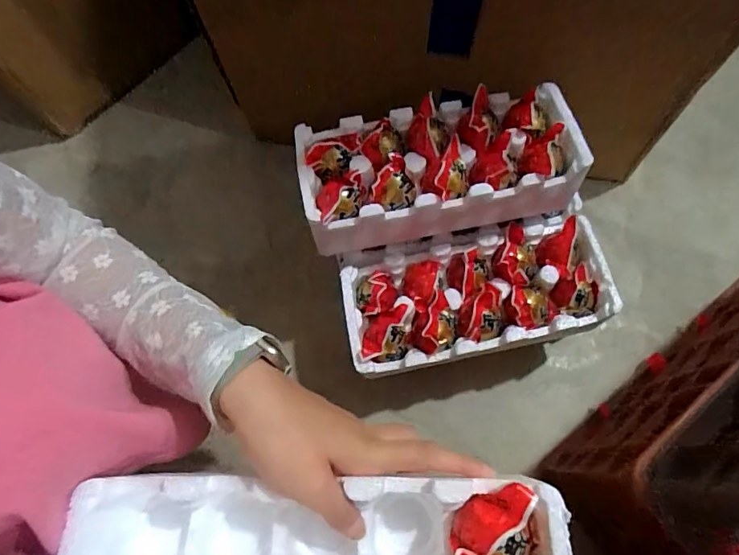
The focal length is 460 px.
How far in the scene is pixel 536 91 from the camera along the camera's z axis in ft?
1.57

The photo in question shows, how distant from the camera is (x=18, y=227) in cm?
29.2

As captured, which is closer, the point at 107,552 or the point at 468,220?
the point at 107,552

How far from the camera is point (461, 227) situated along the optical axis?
1.609ft

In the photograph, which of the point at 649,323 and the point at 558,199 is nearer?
the point at 558,199

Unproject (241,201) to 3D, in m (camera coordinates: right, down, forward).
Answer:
(-0.210, -0.125, 0.763)

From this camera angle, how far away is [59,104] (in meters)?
0.74

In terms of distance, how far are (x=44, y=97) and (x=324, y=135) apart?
1.706ft

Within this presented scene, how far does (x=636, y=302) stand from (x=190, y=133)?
0.74m

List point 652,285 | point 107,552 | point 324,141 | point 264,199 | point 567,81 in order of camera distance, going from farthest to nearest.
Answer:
point 264,199 > point 652,285 > point 567,81 > point 324,141 > point 107,552

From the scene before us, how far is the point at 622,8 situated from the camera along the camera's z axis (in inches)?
18.29

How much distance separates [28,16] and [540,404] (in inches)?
34.08

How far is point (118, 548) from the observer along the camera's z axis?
29.7 centimetres

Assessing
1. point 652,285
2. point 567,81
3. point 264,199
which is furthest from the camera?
point 264,199

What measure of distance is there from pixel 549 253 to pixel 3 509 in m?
0.49

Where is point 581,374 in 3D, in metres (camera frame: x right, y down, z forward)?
(0.284, 0.129, 0.596)

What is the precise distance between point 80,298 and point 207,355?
0.378ft

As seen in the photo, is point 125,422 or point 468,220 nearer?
point 125,422

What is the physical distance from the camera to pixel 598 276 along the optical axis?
48.3 centimetres

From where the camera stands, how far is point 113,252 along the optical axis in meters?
0.34

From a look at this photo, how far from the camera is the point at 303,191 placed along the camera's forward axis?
17.34 inches

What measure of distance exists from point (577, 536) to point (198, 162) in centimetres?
74.3

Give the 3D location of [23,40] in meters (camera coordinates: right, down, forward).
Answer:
(-0.481, -0.330, 0.659)
